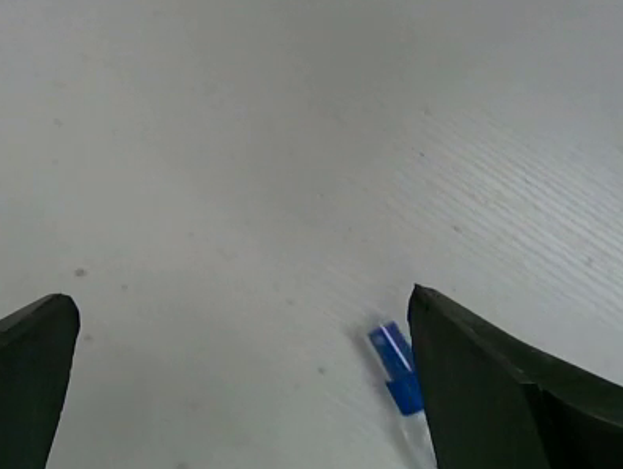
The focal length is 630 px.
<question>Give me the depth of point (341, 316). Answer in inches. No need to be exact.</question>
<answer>12 in</answer>
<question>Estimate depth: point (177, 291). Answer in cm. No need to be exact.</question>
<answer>30 cm</answer>
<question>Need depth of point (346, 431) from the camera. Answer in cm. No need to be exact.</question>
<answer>29 cm</answer>
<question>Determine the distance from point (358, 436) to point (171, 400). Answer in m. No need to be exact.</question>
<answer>0.09 m</answer>
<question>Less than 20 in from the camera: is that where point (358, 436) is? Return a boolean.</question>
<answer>true</answer>
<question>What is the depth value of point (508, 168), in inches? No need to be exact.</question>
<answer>12 in</answer>
